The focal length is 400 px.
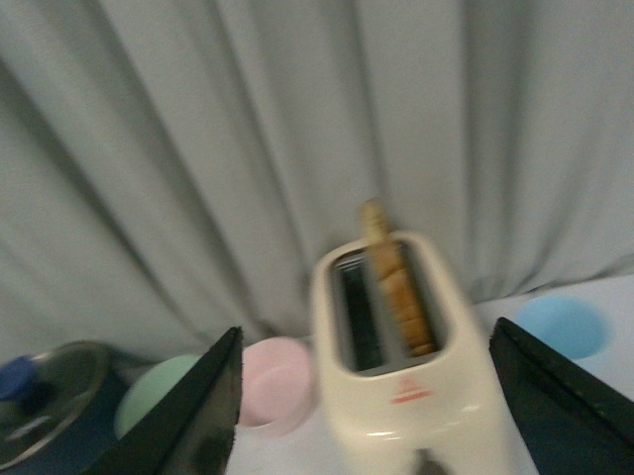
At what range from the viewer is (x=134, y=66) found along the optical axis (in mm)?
301

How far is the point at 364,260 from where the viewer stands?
1.234 ft

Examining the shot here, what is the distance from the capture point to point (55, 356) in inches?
20.01

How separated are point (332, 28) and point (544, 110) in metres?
0.19

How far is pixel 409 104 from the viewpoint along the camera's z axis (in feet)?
1.04

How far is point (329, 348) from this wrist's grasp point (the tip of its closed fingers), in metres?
0.22

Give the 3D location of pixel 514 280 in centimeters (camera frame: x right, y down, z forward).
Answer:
(22.6, 4.4, 45.1)

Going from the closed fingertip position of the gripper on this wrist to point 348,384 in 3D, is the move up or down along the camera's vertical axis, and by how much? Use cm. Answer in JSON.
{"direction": "down", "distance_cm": 7.8}

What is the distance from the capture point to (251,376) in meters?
0.46

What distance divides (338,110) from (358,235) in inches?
5.11

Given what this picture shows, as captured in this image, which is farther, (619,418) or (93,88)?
(93,88)

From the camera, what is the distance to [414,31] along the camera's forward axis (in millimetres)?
278

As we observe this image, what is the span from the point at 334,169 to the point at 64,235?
0.975 ft

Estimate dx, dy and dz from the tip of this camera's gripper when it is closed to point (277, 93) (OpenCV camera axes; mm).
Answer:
(-39, -139, 208)

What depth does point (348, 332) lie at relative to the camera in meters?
0.33

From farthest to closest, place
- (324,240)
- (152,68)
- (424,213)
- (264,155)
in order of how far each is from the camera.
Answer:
1. (324,240)
2. (424,213)
3. (264,155)
4. (152,68)

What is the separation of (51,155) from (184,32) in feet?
0.62

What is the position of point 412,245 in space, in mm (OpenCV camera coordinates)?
(89, 3, 370)

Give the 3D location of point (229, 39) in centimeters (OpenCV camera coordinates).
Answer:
(-6.5, -15.1, 29.0)

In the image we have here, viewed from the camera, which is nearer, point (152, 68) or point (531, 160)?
point (152, 68)

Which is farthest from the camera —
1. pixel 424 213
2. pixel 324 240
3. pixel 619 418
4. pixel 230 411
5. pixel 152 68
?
pixel 324 240

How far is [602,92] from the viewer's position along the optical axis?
0.30 meters

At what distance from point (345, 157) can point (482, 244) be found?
6.66 inches

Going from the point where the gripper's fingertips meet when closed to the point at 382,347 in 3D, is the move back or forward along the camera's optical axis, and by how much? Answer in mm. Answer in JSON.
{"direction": "forward", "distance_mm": 197}

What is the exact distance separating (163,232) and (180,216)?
31 mm

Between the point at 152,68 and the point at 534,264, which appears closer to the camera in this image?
the point at 152,68

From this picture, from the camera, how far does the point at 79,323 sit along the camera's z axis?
511 millimetres
